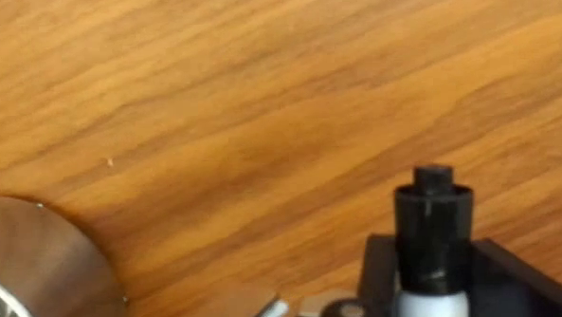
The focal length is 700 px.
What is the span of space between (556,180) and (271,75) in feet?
0.35

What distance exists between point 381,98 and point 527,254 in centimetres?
7.7

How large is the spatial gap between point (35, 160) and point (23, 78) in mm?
28

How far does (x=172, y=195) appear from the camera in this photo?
0.810 feet

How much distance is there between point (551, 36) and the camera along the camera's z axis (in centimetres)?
23.1

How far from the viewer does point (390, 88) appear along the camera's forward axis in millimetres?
237

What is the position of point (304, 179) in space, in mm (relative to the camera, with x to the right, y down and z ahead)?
(8, 8, 244)

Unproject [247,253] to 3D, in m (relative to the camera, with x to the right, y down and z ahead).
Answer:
(-0.012, 0.034, 0.249)

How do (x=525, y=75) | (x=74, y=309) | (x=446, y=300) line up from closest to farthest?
(x=446, y=300) < (x=74, y=309) < (x=525, y=75)

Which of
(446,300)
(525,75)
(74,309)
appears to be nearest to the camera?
(446,300)

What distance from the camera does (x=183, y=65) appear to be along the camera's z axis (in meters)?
0.24

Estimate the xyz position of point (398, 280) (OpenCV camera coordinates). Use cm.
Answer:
(2.7, 2.9, 16.0)

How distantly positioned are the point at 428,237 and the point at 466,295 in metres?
0.02

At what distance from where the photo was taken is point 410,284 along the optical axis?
157mm

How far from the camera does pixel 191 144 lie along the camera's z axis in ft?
0.80

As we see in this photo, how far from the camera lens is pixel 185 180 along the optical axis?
246 mm

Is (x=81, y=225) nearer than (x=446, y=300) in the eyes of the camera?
No

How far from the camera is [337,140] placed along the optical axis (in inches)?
9.47

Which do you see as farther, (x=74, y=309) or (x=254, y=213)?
(x=254, y=213)

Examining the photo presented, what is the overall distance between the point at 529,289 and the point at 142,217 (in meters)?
0.15

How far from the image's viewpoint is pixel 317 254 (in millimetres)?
248

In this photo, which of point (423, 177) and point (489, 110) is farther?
point (489, 110)
